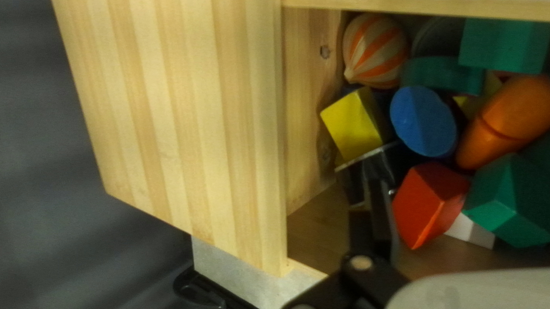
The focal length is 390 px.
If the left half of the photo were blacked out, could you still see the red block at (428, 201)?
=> yes
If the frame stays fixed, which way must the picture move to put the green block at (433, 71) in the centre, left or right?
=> left
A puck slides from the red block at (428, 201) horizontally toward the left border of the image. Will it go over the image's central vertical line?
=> yes
